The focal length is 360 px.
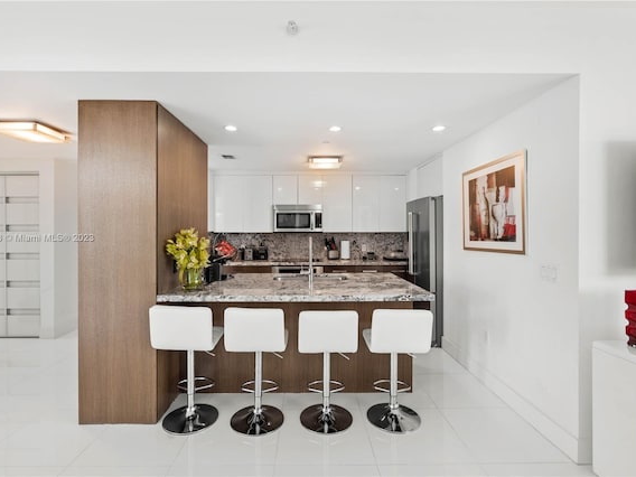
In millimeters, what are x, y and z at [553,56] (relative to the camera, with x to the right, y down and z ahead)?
(1419, -1098, 2215)

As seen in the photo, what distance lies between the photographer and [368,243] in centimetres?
610

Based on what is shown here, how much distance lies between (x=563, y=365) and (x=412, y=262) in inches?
102

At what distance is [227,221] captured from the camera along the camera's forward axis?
5.59 metres

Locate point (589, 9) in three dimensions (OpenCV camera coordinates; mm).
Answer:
(1641, -1387, 2229)

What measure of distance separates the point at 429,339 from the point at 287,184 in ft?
12.0

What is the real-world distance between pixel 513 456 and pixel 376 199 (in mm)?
3951

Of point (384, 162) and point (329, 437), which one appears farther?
point (384, 162)

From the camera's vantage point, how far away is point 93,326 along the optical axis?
2.60 meters

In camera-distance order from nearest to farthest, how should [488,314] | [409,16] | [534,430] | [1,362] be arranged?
[409,16]
[534,430]
[488,314]
[1,362]

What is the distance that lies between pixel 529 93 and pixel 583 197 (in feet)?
2.69

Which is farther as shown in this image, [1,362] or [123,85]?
[1,362]

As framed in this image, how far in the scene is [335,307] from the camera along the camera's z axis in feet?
10.4

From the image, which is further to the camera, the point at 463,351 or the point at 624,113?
the point at 463,351

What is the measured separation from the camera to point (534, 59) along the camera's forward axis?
2.21 meters

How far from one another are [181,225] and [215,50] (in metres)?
1.59

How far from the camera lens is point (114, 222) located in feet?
8.51

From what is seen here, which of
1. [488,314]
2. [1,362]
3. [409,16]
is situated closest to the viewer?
[409,16]

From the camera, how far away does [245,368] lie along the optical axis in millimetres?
3180

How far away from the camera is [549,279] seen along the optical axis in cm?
246

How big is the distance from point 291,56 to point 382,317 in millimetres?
1782

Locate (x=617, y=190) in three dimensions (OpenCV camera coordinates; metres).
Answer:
(1.80, -0.29, 2.22)

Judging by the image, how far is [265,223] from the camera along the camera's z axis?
18.4 ft
